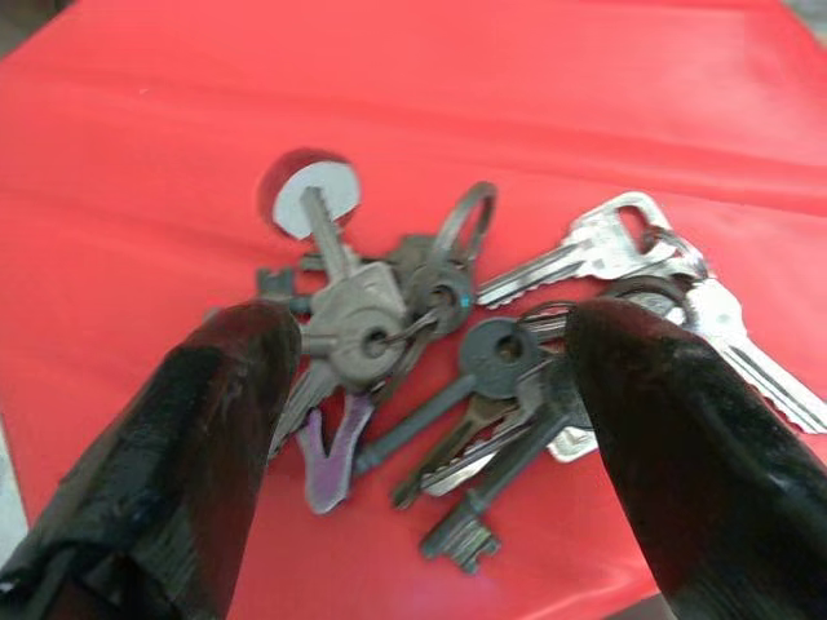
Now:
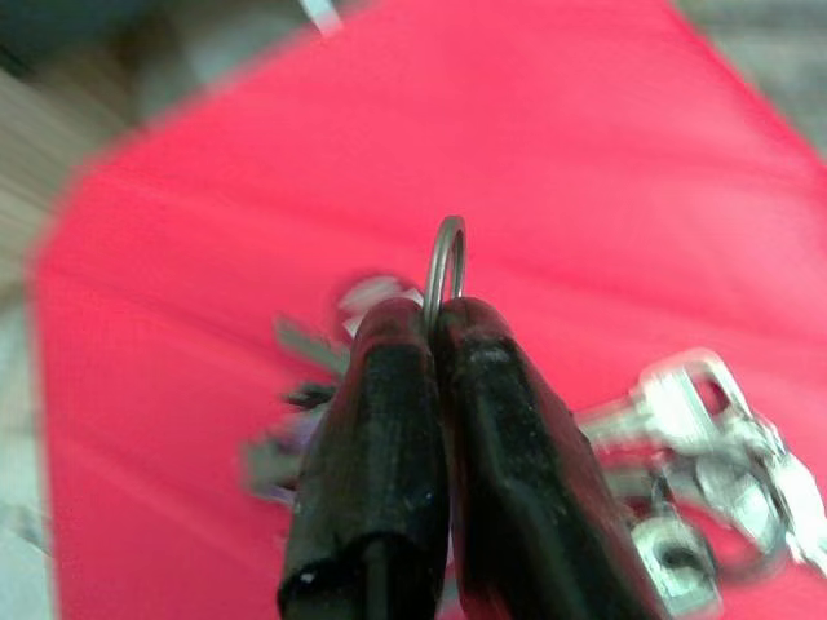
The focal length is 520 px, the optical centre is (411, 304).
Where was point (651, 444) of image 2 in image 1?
[587, 287]
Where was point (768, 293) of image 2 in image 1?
[699, 126]
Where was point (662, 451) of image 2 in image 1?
[597, 292]
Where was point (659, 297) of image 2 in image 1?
[593, 142]
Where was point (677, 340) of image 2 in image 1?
[611, 183]
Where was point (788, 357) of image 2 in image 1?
[718, 187]
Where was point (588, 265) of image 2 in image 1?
[521, 117]
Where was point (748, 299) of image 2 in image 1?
[680, 134]
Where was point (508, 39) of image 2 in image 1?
out of view
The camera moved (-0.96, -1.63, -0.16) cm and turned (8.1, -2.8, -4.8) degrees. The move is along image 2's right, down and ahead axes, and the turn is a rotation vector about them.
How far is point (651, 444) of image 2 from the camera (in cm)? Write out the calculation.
In image 1: (587, 287)
Lens distortion: small
Corrected for the turn = (587, 287) rotated by (-8.1, 2.8, 4.8) degrees = (615, 377)
Parallax in y = 377 − 444 = -67 px
Pixels from centre = 377 − 304 = 73 px
Depth = (focal length × move down − pixels from centre × move ahead) / parallax = (520 × (-1.63) − 73 × (-0.16)) / (-67) = (-847.6 − (-11.68)) / (-67) = -835.92 / (-67) = 12.5 cm
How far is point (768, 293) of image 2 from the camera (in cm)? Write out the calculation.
In image 1: (699, 126)
Lens distortion: small
Corrected for the turn = (699, 126) rotated by (-8.1, 2.8, 4.8) degrees = (733, 226)
Parallax in y = 226 − 293 = -67 px
Pixels from centre = 226 − 304 = -78 px
Depth = (focal length × move down − pixels from centre × move ahead) / parallax = (520 × (-1.63) − (-78) × (-0.16)) / (-67) = (-847.6 − 12.48) / (-67) = -860.08 / (-67) = 12.8 cm
